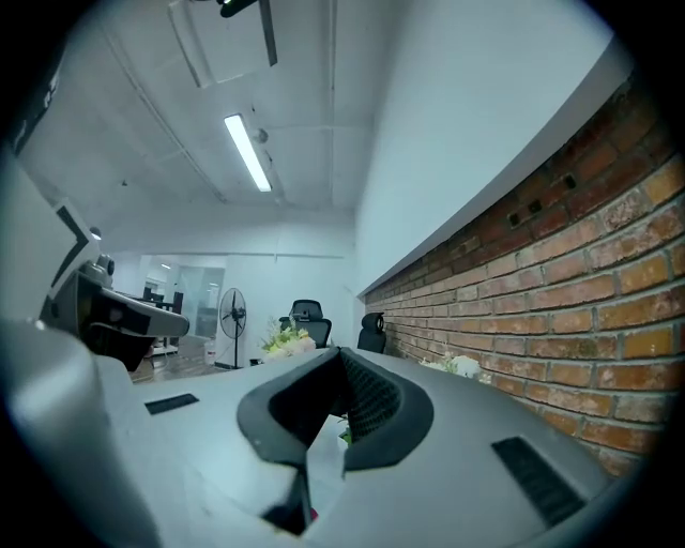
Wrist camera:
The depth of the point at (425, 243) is 26in.
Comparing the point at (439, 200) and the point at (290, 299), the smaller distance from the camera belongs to the point at (439, 200).
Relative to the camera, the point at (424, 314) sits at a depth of 33in.
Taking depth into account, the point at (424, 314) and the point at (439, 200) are 24in apart.
